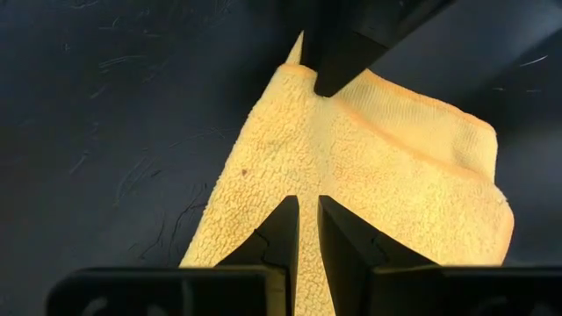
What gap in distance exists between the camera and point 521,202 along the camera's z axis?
7.99 inches

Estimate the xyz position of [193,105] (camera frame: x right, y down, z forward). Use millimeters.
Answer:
(-53, -32, 166)

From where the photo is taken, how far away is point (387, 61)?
208 mm

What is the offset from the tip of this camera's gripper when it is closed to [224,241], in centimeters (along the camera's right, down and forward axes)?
(-3.8, 2.0, 2.6)

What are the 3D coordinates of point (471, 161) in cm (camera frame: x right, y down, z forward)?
(12.0, 0.1, 18.0)

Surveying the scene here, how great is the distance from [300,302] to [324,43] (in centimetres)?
12.7

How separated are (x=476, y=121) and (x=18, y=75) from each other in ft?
0.888

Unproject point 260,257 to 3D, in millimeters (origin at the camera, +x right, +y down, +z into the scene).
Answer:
(-5, 21, 61)

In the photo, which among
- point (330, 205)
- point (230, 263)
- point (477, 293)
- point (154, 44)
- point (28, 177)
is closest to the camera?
point (477, 293)

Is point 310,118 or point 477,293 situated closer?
point 477,293

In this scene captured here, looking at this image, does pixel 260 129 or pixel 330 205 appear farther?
pixel 260 129

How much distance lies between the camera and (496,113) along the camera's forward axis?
21.6 centimetres

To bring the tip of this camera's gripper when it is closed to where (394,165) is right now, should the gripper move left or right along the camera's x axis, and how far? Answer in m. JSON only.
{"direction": "right", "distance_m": 0.055}

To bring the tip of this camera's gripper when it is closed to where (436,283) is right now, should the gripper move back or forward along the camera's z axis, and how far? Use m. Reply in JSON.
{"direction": "back", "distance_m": 0.072}

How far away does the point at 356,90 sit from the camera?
0.562ft

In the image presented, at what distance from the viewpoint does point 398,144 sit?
0.172 m

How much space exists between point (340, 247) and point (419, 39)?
20.2cm

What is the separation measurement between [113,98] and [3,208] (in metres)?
0.072

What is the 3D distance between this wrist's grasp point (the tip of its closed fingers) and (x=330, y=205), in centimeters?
1.7

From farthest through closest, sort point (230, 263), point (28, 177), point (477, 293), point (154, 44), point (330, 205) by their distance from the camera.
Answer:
point (154, 44)
point (28, 177)
point (330, 205)
point (230, 263)
point (477, 293)

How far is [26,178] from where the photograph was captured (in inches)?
5.41

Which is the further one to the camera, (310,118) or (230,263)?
(310,118)

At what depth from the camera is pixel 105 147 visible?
0.490ft

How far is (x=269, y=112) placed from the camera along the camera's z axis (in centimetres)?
15.1

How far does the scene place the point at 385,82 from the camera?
0.580 ft

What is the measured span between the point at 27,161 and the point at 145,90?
0.067 m

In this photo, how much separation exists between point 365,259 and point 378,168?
0.109m
